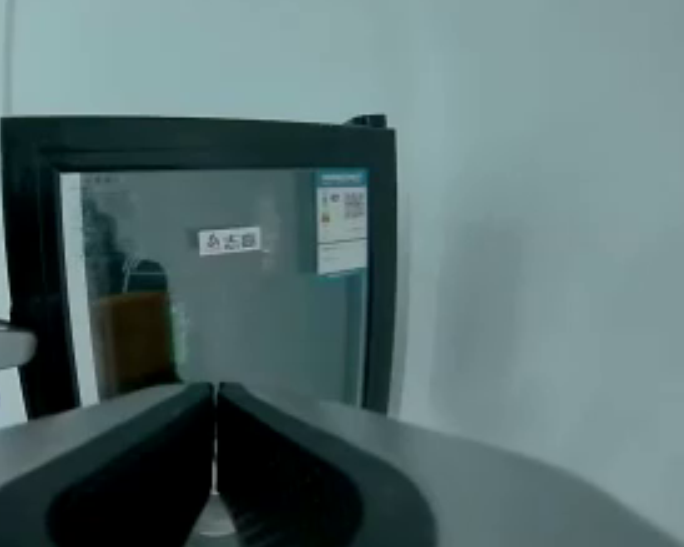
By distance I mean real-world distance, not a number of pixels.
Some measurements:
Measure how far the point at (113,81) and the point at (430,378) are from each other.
101.7 centimeters
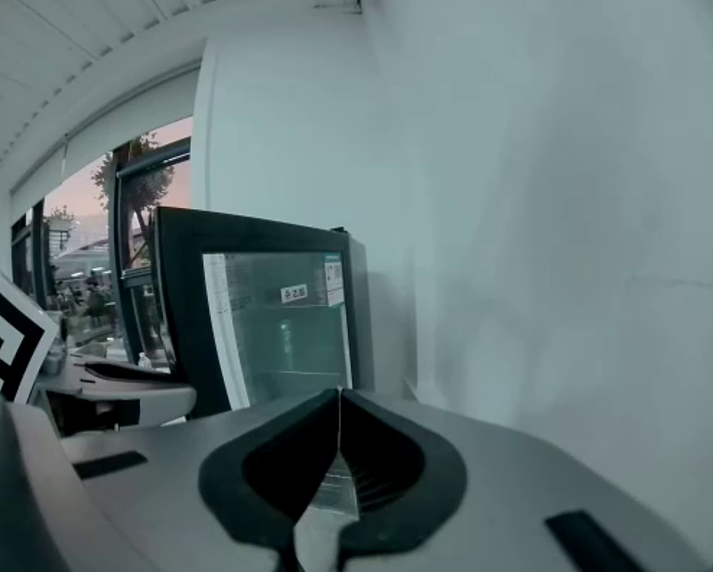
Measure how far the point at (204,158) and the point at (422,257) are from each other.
112.6 centimeters
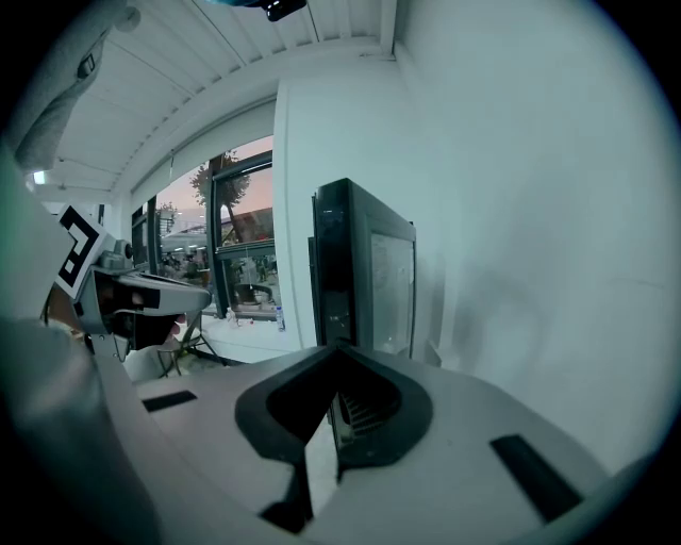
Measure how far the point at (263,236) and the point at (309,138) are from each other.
87.3 centimeters
